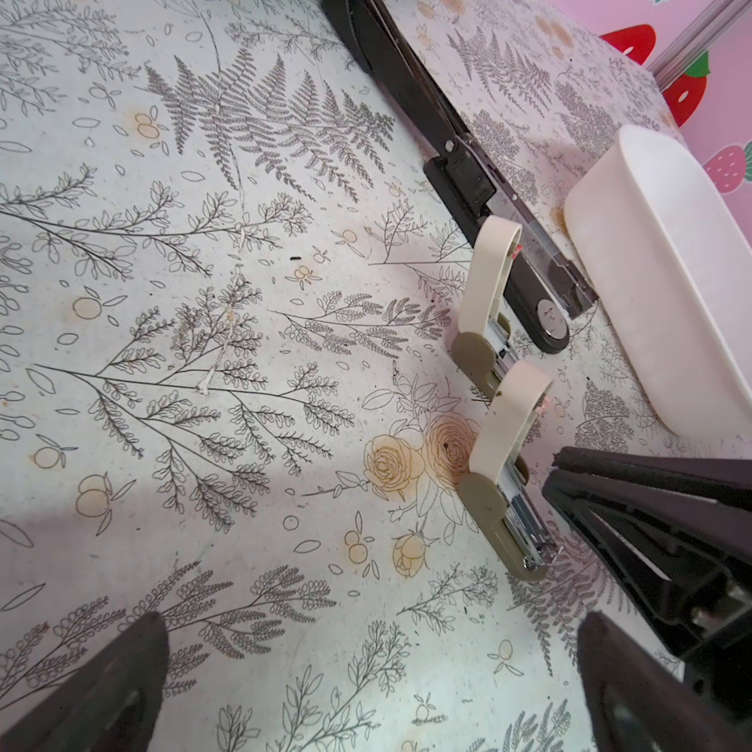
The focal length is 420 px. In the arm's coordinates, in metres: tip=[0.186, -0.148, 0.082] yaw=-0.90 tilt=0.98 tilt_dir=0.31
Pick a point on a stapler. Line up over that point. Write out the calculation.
Stapler: at (490, 489)
Spot straight below the gripper: (273, 623)
Gap right in the image ≈ 0.094 m
Gap up in the image ≈ 0.051 m
Image right, in the arm's axes = (cos(yaw), sin(yaw)) = (cos(-0.90), sin(-0.90)) = (0.622, -0.783)
Image up, in the arm's axes = (-sin(yaw), cos(yaw)) = (0.783, 0.622)
Move = gap right × image right + gap up × image up = 0.094 × (0.622, -0.783) + 0.051 × (0.783, 0.622) = (0.098, -0.042) m
Target = tip + move = (0.186, -0.148) + (0.098, -0.042) = (0.284, -0.190) m
Distance to move = √(0.098² + (-0.042)²) = 0.107 m
Lined up before moving (within 0.02 m)? 0.107 ≥ 0.02, so no
